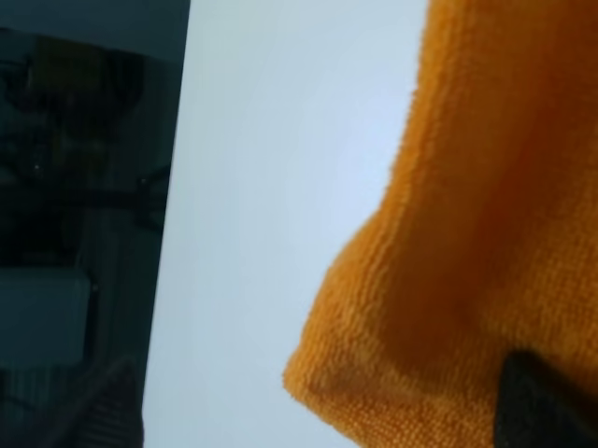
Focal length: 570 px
> Where along the depth axis is the spot at pixel 306,173, counting from the camera? In cm, please.
31.5 centimeters
> Where along the depth axis is the spot at pixel 409,20, counting from the camera? In cm, please.
24.2 centimeters
> Where along the depth axis is the spot at pixel 349,105, counting from the camera? In cm, please.
28.3 centimeters
> Where along the depth axis is the spot at pixel 353,47, counting from the camera? In cm, please.
27.9 centimeters
> Where along the depth axis is the spot at pixel 1,70, counting from the camera? In cm, please.
271.6 centimeters
> Where along the depth axis is the spot at pixel 235,81, counting from the camera? In cm, please.
38.9 centimeters
> how far apart the spot at pixel 306,173 and the spot at pixel 409,20
In cm, please.
10.2 centimeters
